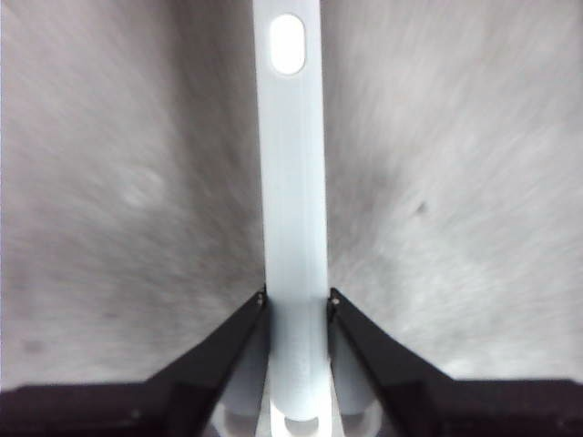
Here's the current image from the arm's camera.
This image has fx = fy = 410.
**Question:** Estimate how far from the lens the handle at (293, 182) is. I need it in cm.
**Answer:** 11.3 centimetres

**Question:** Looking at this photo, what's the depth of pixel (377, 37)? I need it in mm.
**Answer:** 154 millimetres

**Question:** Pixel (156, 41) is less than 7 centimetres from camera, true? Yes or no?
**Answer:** no

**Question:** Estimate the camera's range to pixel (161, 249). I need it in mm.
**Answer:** 151 millimetres

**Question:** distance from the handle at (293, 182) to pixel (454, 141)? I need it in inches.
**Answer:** 3.0 inches

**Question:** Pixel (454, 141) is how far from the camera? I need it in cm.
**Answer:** 15.7 centimetres

